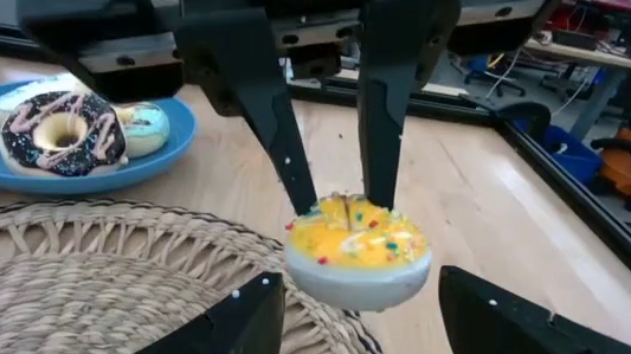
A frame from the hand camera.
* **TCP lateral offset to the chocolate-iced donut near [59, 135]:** Left by 215 mm
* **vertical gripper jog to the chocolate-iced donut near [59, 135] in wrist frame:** Up by 14 mm
